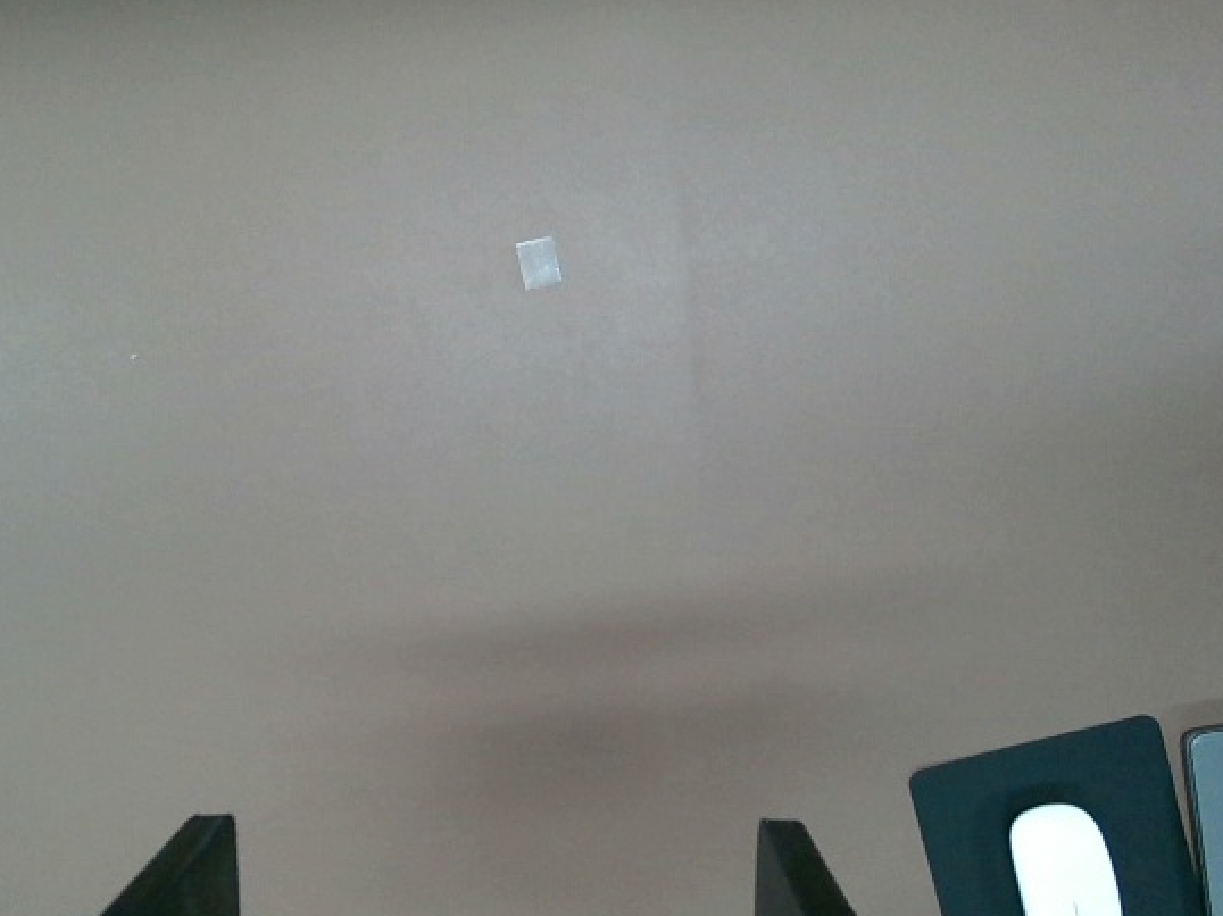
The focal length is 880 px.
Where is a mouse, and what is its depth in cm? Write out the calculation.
Pixel: (1060, 853)
Edge pixels: (1022, 895), (1115, 874)
Apparent span = sqrt((1115 - 1022)**2 + (895 - 874)**2) = 95 px
Physical span ~ 6.0 cm
Depth = focal length * physical span / apparent span = 880 * 6.0 / 95 = 55.6 cm
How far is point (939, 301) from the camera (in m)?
0.55
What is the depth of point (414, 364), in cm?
57.5
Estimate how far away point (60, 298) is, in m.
0.59
